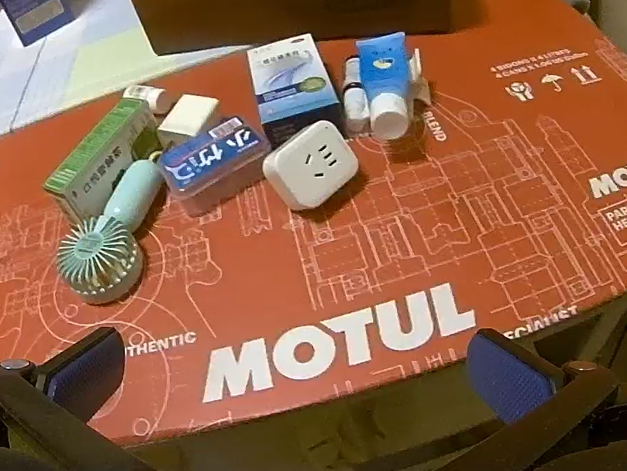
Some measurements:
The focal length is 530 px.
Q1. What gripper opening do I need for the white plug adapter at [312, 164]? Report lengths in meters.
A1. 0.064 m

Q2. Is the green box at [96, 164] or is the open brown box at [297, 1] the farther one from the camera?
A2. the open brown box

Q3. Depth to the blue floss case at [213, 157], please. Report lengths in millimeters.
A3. 414 mm

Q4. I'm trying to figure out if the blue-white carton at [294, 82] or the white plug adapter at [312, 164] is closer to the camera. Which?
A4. the white plug adapter

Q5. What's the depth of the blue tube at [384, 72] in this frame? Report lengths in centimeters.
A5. 42.9 cm

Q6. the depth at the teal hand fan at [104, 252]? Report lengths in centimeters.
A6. 36.7 cm

